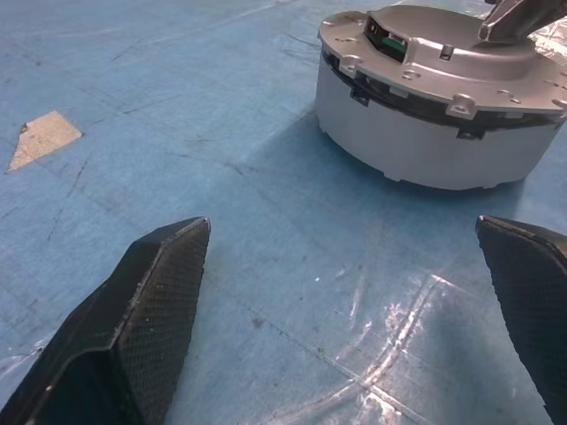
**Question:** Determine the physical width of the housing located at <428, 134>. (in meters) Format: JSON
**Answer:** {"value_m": 0.083}

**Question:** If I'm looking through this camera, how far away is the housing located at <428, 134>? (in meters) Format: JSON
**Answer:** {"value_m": 0.122}

